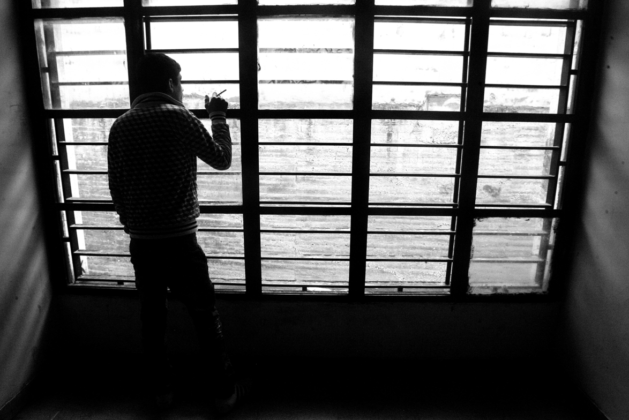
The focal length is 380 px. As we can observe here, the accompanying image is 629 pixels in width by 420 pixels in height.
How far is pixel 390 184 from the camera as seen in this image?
217cm

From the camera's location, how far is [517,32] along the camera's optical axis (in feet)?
6.61

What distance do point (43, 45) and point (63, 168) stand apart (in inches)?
27.1

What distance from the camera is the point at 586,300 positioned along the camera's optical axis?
2.11 m

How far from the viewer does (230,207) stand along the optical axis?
86.3 inches

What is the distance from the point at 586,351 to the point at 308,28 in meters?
2.32

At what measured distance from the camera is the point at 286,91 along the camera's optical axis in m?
2.07

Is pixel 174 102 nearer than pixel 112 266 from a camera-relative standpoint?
Yes

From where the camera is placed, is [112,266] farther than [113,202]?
Yes

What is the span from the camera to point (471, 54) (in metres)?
2.01

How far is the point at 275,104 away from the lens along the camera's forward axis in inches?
82.1

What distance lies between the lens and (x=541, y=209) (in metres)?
2.20

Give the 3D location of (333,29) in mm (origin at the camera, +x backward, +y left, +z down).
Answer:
(-2018, -103, -979)

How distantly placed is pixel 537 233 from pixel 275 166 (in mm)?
1605

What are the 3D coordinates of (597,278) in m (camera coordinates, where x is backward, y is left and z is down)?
(-2.03, -1.51, 0.37)

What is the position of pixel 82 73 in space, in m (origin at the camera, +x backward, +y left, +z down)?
(-2.09, 1.31, -0.77)

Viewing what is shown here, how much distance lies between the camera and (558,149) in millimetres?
2126

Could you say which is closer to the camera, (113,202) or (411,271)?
(113,202)

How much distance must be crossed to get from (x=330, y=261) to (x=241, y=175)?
729 millimetres

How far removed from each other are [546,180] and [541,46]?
74 centimetres

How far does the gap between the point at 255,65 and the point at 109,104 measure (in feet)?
2.84
